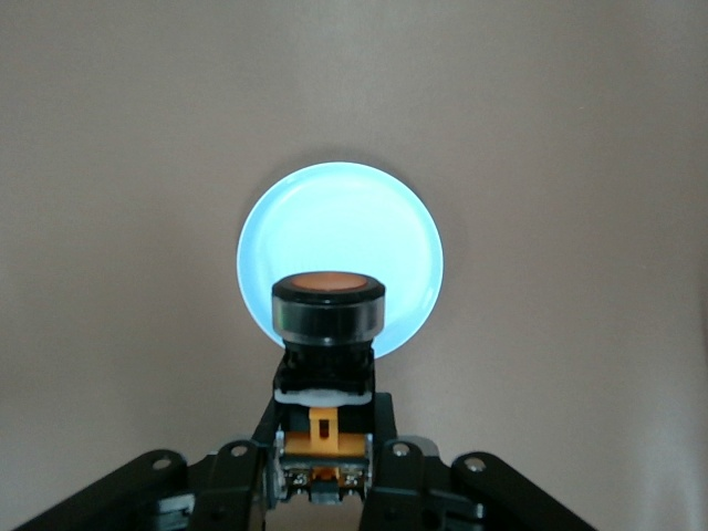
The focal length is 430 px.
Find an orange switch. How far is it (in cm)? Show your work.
Location: (329, 332)
Edges: (272, 310), (384, 307)
Size in the image = sqrt((384 - 272)**2 + (310 - 307)**2) = 112 px
Physical size ~ 3.3 cm
Depth = focal length * physical size / size in the image = 430 * 3.3 / 112 = 12.7 cm
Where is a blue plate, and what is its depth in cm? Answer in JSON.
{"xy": [341, 238], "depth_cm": 39.7}
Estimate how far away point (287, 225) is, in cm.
39.4
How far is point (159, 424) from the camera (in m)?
0.438
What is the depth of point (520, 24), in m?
0.366
